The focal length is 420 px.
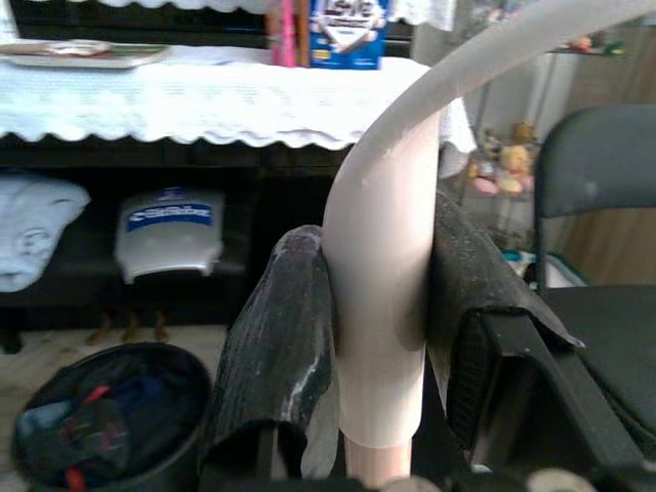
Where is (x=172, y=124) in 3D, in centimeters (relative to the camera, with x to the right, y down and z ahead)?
(-23.9, -17.4, 63.5)

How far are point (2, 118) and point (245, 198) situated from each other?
1.382 feet

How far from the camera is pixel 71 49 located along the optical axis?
60.1 centimetres

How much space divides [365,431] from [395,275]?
46 millimetres

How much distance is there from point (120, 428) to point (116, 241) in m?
0.309

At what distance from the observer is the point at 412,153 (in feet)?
0.211

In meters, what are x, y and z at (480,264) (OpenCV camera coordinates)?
(0.025, 0.004, 0.067)

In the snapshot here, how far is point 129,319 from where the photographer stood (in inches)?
44.76

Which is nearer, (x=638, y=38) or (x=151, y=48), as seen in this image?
(x=151, y=48)

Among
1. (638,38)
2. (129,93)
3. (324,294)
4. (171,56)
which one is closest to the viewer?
(324,294)

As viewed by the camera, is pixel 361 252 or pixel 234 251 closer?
pixel 361 252

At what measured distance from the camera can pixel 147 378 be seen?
73.4cm

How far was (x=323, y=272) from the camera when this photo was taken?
0.240 feet

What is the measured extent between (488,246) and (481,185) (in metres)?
1.116

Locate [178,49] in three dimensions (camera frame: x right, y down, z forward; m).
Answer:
(-0.286, -0.360, 0.790)

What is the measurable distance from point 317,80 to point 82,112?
0.355 m

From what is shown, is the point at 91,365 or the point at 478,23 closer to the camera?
the point at 91,365

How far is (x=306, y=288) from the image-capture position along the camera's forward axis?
0.219 ft

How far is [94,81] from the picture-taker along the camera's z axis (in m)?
0.601

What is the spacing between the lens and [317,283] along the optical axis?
0.069 m

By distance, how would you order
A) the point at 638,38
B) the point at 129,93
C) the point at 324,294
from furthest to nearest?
the point at 638,38
the point at 129,93
the point at 324,294

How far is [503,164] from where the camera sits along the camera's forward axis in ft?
3.854

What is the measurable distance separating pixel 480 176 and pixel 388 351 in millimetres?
1152
